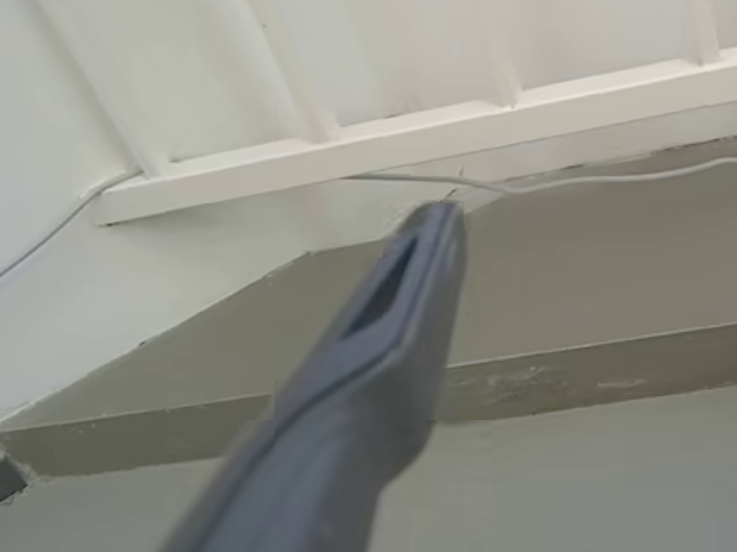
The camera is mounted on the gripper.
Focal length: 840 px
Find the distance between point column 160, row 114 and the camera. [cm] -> Its depth is about 94 cm.
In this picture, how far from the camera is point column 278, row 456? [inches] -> That's 3 in.
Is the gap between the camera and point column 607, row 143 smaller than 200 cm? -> yes
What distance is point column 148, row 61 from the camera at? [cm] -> The camera is 92 cm from point column 148, row 61.
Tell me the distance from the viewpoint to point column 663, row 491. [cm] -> Around 66 cm.
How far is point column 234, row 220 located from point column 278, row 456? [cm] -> ~96 cm
